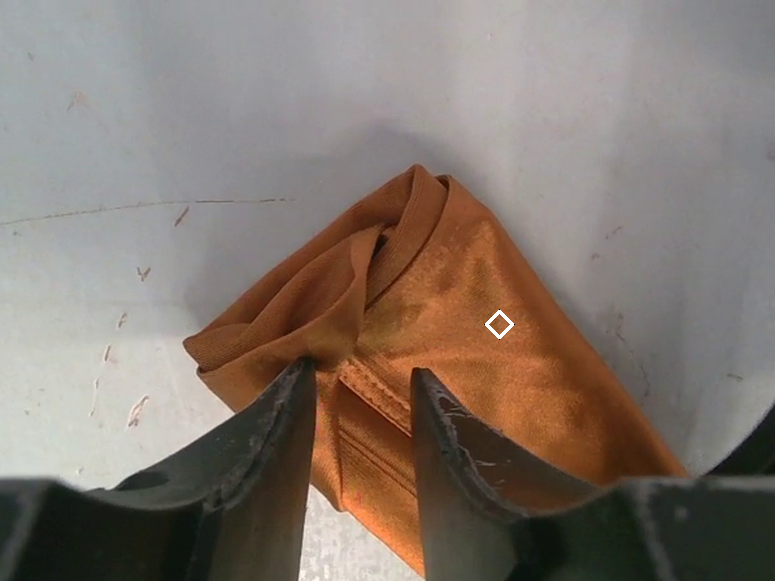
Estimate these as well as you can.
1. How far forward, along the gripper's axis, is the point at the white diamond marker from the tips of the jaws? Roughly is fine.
~20mm.
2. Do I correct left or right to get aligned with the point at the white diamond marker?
Right.
